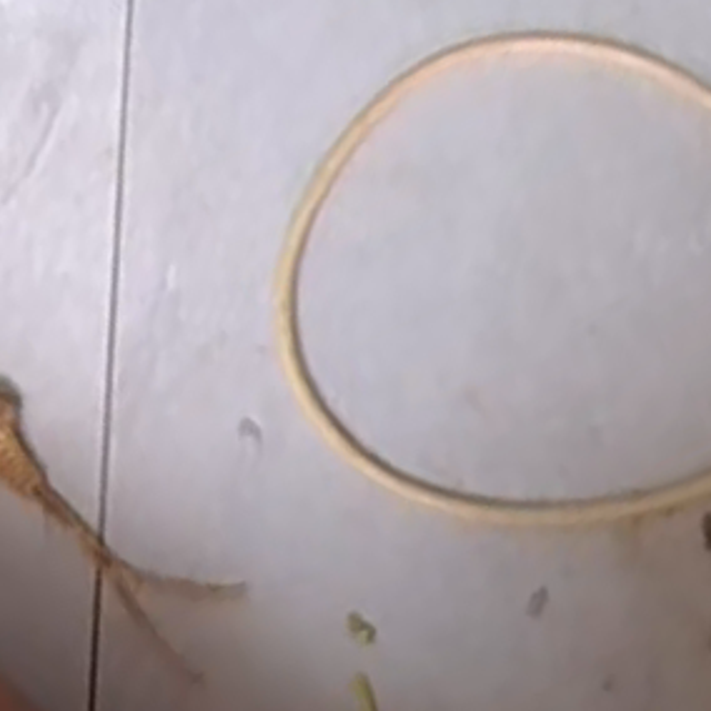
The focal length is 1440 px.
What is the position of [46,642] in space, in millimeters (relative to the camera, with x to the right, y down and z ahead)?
(-111, 103, 507)

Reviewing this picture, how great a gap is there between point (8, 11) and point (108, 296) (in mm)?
133

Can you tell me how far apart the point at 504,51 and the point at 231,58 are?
11.0 cm

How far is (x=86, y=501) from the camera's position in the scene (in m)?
0.528

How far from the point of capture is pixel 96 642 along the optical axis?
20.12 inches

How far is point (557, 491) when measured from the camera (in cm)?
53.6

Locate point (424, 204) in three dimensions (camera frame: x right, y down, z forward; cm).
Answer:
(2.7, -5.9, 57.2)

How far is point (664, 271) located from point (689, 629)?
140 mm

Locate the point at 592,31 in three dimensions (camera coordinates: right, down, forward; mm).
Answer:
(97, -133, 604)

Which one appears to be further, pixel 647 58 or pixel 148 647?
pixel 647 58

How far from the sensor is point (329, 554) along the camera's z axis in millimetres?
526

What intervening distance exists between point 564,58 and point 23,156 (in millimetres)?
221

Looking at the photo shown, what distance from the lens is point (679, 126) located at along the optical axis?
582 millimetres

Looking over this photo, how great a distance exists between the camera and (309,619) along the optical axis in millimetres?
519

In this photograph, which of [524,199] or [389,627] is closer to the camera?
[389,627]

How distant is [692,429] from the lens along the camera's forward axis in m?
0.547

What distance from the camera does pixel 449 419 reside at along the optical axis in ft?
1.786

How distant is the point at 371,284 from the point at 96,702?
189 mm

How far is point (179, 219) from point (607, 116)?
0.176m

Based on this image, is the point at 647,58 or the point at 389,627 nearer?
the point at 389,627

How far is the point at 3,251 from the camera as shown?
55.9 centimetres
